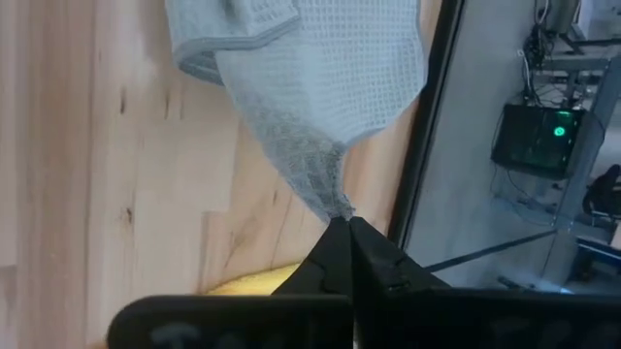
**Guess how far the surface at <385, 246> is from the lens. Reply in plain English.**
Somewhere near 8.1 centimeters.

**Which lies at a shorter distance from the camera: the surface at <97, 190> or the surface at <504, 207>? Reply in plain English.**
Should be the surface at <97, 190>.

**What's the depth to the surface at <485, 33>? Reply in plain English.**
Roughly 196.6 centimeters.

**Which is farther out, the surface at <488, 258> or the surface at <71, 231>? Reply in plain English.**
The surface at <488, 258> is further away.

